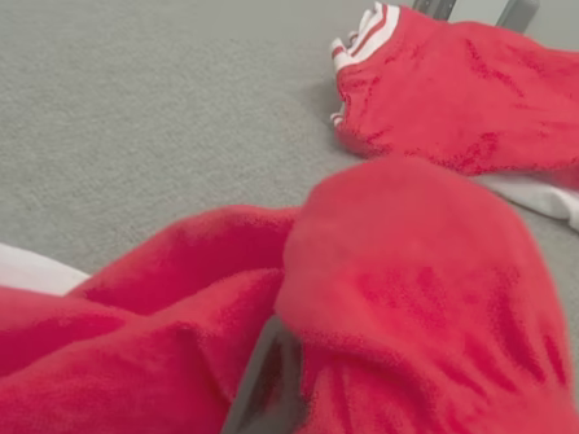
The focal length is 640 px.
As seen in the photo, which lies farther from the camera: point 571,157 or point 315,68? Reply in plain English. Point 315,68 is the more distant one.
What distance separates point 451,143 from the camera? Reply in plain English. About 312 millimeters.
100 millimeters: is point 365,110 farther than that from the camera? yep
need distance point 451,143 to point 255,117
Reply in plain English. 96 millimeters or so.
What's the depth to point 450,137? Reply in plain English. Estimated at 314 millimeters.
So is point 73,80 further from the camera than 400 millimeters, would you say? nope
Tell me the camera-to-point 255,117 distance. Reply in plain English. Estimated at 306 millimeters.
